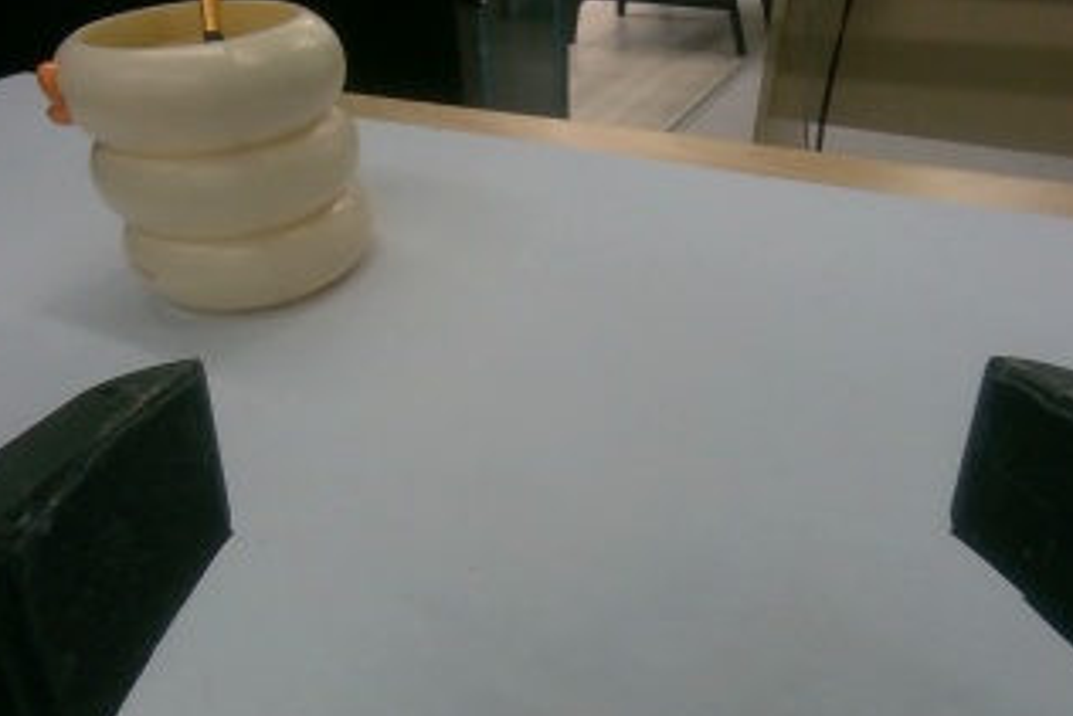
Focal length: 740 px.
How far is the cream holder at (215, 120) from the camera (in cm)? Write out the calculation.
Physical size ≈ 9.8 cm
Opposite edges: (93, 176), (354, 133)
Apparent size = √((354 - 93)² + (176 - 133)²) = 265 px
Distance from the camera = focal length · physical size / apparent size = 740 · 9.8 / 265 = 27.4 cm
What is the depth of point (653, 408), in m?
0.243
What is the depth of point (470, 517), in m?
0.211
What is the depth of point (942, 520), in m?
0.204
